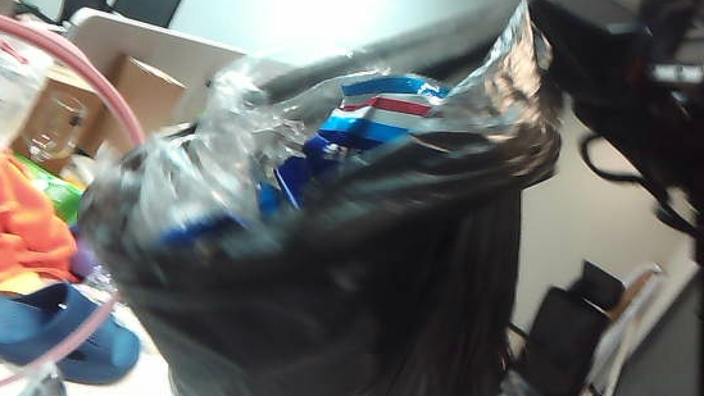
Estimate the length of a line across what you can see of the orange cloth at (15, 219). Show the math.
Actual size ~ 17.1 cm
Endpoints: (11, 157), (20, 272)
Size in the image = sqrt((20 - 11)**2 + (272 - 157)**2) = 115 px
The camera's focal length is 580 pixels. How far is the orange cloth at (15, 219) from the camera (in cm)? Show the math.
Distance = focal length * actual size / size in the image = 580 * 17.1 / 115 = 86.2 cm
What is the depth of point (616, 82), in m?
0.41
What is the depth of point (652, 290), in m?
5.03
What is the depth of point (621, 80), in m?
0.41
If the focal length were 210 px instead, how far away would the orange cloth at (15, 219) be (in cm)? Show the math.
Distance = focal length * actual size / size in the image = 210 * 17.1 / 115 = 31.2 cm
